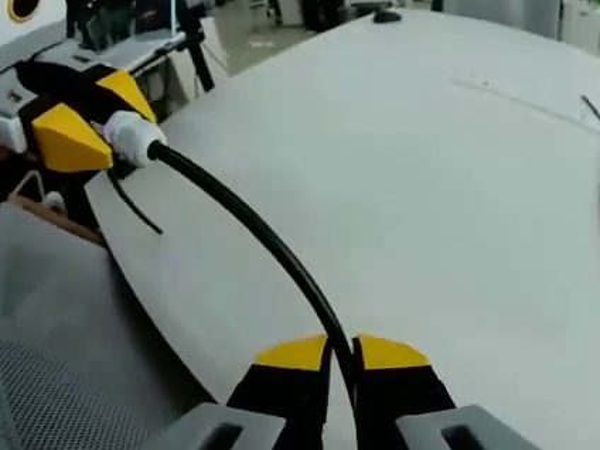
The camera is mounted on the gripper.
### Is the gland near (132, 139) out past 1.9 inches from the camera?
Yes

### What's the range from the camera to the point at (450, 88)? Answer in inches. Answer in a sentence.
The depth of the point at (450, 88) is 16.8 inches.

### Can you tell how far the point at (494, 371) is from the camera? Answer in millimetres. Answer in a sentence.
From the lens, the point at (494, 371) is about 172 millimetres away.

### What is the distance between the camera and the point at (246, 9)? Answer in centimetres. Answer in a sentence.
The point at (246, 9) lies at roughly 388.7 centimetres from the camera.

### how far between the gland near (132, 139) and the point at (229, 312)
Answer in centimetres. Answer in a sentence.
A straight line from the gland near (132, 139) to the point at (229, 312) would be 18.8 centimetres long.

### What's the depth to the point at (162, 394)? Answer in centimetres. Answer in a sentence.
In this image, the depth of the point at (162, 394) is roughly 21.6 centimetres.

